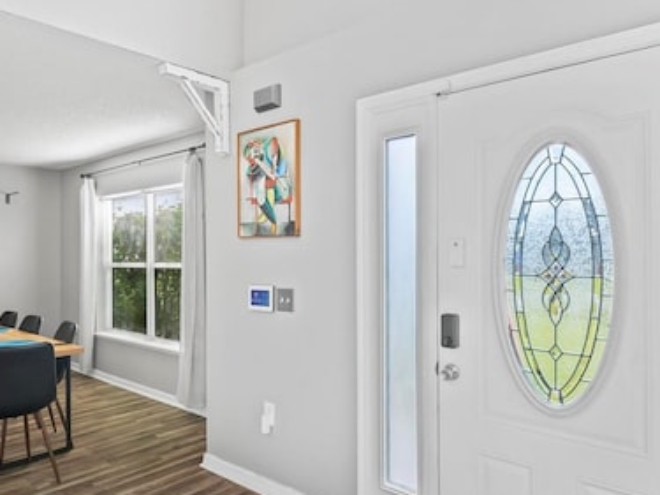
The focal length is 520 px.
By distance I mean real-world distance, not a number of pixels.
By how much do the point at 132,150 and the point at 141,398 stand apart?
8.51 feet

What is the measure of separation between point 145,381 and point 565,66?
15.9ft

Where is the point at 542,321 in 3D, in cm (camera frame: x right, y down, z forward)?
(80, 28, 204)

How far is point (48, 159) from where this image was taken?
19.1 feet

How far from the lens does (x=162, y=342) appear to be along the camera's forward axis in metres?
5.26

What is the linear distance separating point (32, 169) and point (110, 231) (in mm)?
1486

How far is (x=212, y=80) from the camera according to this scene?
3136 mm

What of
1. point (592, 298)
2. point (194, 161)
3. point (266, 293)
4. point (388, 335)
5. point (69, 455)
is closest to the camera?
point (592, 298)

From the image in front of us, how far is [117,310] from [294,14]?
4.31 metres

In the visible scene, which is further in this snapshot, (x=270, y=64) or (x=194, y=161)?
(x=194, y=161)

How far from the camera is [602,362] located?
191cm

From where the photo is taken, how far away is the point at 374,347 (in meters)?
2.53

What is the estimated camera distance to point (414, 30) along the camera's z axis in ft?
7.93

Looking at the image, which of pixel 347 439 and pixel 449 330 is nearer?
pixel 449 330

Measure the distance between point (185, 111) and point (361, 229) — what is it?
222cm

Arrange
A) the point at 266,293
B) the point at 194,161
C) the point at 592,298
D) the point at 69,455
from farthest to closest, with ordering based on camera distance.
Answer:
the point at 194,161
the point at 69,455
the point at 266,293
the point at 592,298

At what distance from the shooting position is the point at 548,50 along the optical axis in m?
2.03

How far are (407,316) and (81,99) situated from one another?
2.81 metres

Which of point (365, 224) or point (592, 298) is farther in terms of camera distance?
point (365, 224)

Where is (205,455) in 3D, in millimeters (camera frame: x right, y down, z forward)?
(-864, 1422, 3507)

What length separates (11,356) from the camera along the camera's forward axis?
2.92 meters

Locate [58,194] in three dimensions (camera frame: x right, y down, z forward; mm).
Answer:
(-3596, -697, 6628)

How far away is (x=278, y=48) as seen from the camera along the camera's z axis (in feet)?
9.91
